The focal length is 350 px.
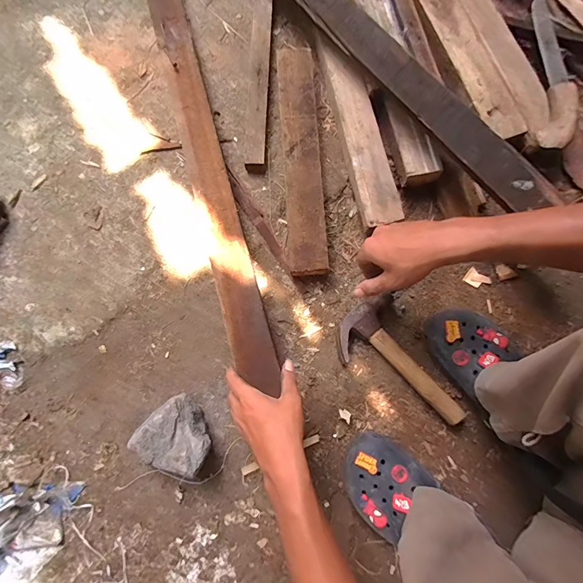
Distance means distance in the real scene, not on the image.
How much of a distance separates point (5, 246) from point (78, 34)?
414 mm

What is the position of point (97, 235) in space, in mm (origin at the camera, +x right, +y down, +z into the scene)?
(-316, -91, 564)

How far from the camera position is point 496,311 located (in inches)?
21.78

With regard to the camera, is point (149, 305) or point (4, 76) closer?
point (149, 305)

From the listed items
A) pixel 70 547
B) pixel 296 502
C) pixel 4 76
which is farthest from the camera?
pixel 4 76

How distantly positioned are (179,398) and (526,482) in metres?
0.51

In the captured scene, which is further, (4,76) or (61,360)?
(4,76)

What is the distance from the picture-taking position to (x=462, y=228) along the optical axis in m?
0.36

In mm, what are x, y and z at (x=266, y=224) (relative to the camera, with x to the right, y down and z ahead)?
(-41, -111, 574)

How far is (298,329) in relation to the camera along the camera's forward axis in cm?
55.0

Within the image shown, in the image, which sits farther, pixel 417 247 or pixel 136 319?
pixel 136 319

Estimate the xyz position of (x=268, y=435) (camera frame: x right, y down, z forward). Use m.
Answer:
(-0.026, 0.161, 0.388)

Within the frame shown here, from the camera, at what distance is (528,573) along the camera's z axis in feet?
1.00

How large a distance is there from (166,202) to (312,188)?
243mm

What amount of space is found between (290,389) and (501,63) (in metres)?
0.64

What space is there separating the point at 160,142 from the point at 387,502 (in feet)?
2.17

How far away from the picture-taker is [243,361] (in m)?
0.48

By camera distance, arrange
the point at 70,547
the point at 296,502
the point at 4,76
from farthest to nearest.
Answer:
the point at 4,76, the point at 70,547, the point at 296,502

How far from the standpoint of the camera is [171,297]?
0.55 metres

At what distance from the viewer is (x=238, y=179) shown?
1.927 ft

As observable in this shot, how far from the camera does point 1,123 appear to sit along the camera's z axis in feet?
1.99

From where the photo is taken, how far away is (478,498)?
0.50 metres

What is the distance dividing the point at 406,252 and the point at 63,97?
655mm
